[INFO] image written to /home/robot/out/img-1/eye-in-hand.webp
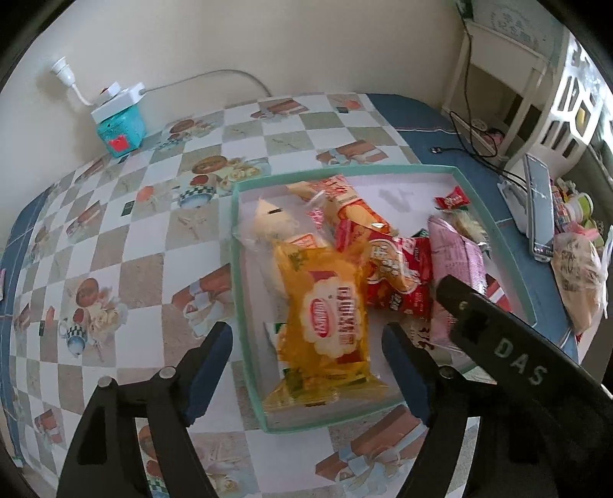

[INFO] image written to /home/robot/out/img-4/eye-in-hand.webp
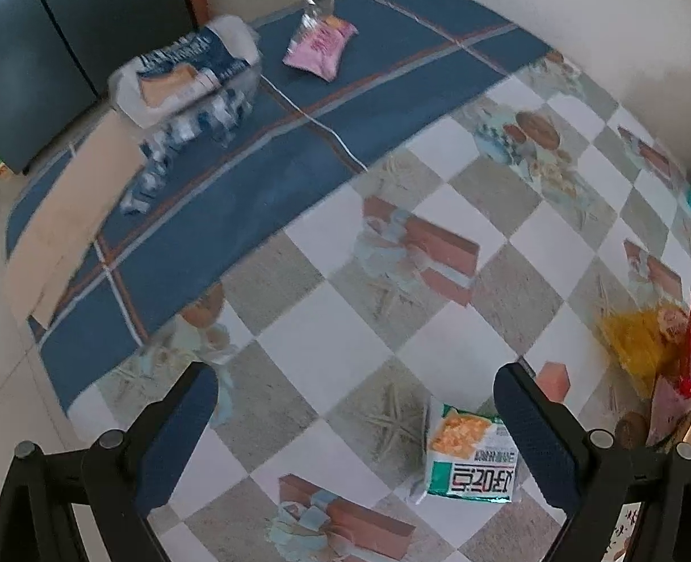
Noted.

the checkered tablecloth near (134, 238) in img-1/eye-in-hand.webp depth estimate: 23.5 cm
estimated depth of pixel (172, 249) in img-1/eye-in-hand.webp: 22.8 cm
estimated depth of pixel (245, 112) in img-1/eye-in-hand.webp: 35.9 cm
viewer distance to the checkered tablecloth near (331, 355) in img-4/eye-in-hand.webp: 21.9 cm
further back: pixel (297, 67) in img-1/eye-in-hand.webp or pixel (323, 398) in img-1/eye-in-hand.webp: pixel (297, 67) in img-1/eye-in-hand.webp
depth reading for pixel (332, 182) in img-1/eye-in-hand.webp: 21.4 cm
